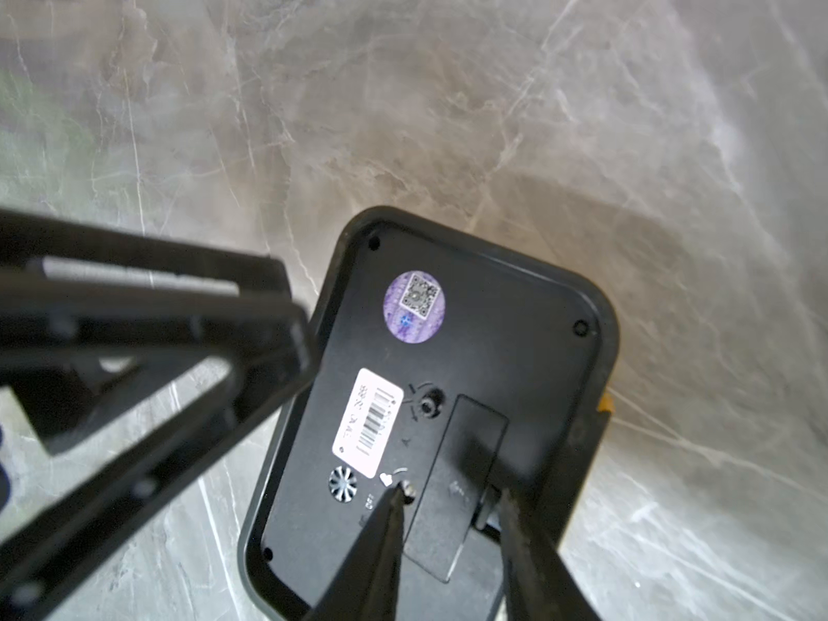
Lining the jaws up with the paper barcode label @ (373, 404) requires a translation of 2.8cm to the left and 0.4cm up.
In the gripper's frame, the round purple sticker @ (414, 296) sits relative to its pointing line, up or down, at 3.8cm up.
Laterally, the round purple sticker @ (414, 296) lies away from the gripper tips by 1.3cm to the left.
